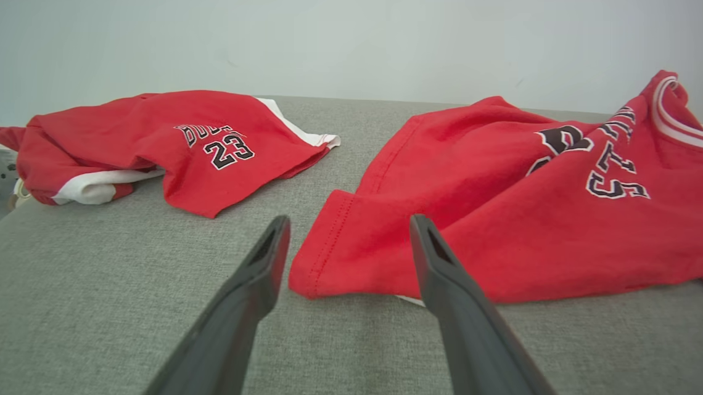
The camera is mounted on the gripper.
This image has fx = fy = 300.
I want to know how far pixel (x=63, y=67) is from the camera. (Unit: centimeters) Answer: ~56.8 cm.
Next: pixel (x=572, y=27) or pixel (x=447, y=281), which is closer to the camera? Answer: Pixel (x=447, y=281).
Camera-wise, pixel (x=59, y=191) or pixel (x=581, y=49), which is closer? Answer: Pixel (x=59, y=191).
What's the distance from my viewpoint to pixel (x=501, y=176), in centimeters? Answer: ~20.9 cm.
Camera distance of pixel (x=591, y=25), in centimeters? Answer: ~51.8 cm.
